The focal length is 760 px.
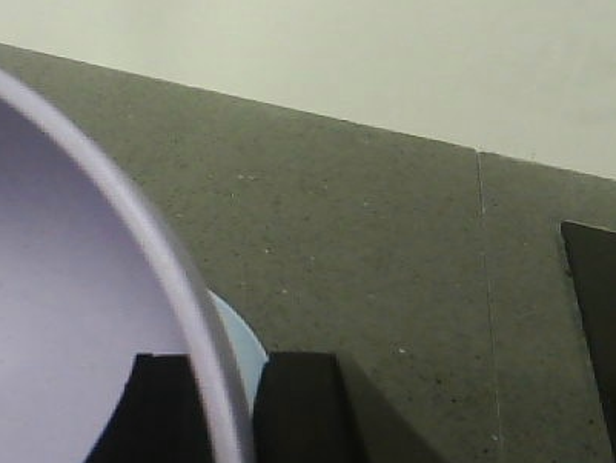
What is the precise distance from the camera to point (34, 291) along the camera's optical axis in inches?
5.72

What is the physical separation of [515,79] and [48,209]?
596 mm

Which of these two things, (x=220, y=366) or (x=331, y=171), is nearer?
(x=220, y=366)

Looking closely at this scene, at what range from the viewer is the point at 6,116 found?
0.396ft

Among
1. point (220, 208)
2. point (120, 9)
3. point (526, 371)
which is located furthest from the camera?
point (120, 9)

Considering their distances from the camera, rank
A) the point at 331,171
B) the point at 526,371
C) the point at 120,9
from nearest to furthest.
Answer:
1. the point at 526,371
2. the point at 331,171
3. the point at 120,9

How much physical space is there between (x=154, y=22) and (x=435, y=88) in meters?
0.264

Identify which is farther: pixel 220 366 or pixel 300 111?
pixel 300 111

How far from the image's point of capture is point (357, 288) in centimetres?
50.7

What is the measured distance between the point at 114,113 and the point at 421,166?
270 millimetres

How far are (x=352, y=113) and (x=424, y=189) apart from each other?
0.402 feet

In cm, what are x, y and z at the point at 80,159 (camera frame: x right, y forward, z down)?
(-3.0, 9.9, -1.0)

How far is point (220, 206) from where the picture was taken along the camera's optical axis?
1.834 ft

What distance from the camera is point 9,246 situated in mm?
143

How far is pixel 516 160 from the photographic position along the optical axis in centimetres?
70.4

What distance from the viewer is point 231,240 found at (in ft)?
1.729

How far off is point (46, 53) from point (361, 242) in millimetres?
389

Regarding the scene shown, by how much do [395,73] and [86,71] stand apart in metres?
0.291

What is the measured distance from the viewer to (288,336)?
1.498 feet

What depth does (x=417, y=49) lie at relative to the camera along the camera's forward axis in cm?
67.2

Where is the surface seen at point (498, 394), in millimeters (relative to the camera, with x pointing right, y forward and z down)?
(107, 450, 93)

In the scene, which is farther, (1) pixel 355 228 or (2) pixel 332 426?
(1) pixel 355 228

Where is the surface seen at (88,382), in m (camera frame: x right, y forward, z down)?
(-0.042, 0.145, 0.029)
